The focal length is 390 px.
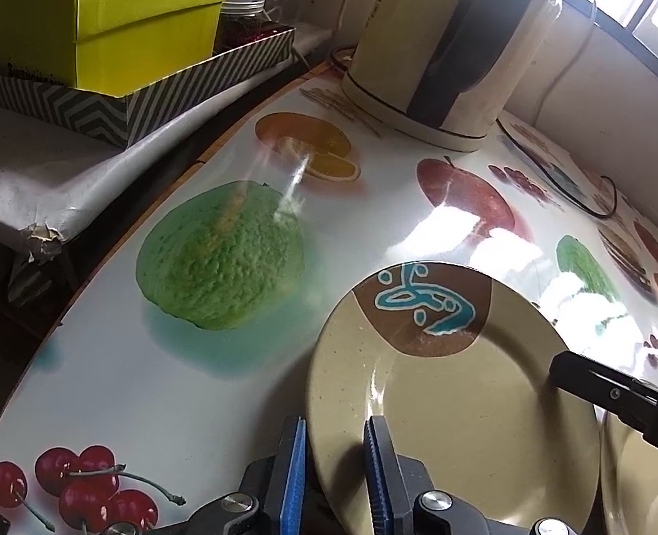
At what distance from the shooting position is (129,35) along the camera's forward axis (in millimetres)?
194

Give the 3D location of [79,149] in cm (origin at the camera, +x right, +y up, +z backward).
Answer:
(-15.2, 8.0, -19.5)

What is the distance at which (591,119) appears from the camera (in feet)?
1.457

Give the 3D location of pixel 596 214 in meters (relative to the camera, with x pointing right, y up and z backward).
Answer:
(0.299, 0.073, -0.357)

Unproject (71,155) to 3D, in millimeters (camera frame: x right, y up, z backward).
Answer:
(-155, 76, -191)

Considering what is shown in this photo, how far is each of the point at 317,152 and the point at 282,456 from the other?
0.195m

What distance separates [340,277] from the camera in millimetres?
181

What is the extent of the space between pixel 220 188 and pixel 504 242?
184 millimetres

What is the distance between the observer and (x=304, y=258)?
7.16 inches

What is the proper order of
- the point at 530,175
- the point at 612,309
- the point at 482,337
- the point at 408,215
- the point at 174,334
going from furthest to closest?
the point at 530,175
the point at 612,309
the point at 408,215
the point at 482,337
the point at 174,334

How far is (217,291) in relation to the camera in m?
0.158

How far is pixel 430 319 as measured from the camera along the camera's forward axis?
0.160m

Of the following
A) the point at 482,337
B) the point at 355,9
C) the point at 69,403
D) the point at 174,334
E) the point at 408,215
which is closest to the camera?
the point at 69,403

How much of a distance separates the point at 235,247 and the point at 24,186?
0.456 feet

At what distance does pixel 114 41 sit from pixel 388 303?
9.05 inches

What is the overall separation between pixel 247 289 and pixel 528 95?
1.683 ft

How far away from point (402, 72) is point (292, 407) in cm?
25.5

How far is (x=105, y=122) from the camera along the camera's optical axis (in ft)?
0.632

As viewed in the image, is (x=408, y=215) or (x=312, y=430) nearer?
(x=312, y=430)

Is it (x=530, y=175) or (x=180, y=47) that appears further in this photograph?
(x=530, y=175)

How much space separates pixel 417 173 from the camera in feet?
0.860

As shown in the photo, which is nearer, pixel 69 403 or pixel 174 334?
pixel 69 403

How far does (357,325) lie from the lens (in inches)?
5.64
